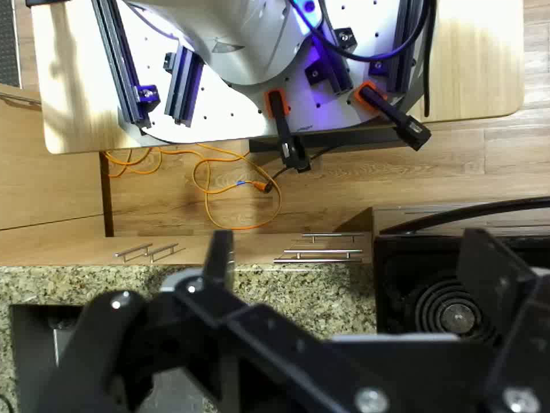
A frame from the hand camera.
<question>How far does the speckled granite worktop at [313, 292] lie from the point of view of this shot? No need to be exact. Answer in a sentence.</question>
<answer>The speckled granite worktop at [313, 292] sits about 0.9 m away.</answer>
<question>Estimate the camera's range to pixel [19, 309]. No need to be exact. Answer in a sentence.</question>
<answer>I'd say 1.1 m.</answer>
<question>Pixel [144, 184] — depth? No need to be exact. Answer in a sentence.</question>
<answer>It's 1.9 m away.</answer>
